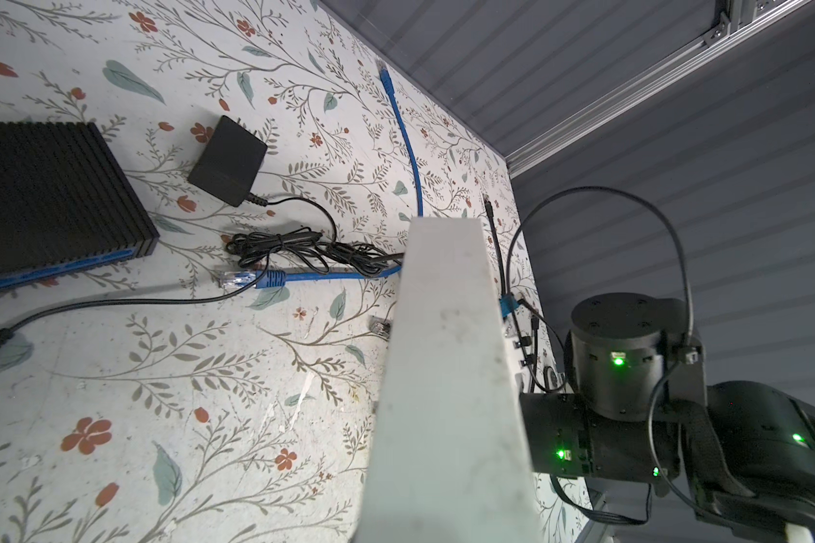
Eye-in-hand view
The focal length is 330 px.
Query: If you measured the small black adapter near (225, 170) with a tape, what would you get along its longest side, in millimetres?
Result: roughly 53 millimetres
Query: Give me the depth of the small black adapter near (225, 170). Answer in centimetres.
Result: roughly 23.0 centimetres
